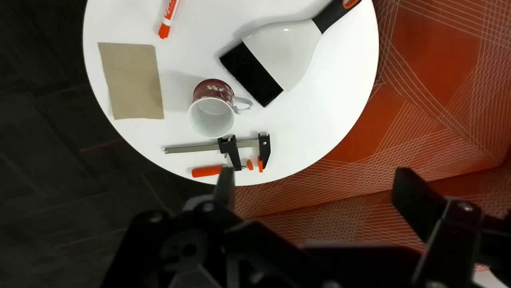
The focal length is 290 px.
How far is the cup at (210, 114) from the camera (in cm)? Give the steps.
Actual span ≈ 11.9 cm
Edge pixels: (197, 133), (230, 87)
Span in pixels = √((230 − 197)² + (133 − 87)²) = 57 px
Distance = focal length × actual span / span in pixels = 290 × 11.9 / 57 = 60.5 cm
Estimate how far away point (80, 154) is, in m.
1.58
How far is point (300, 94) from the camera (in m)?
0.66
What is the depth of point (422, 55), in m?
0.91
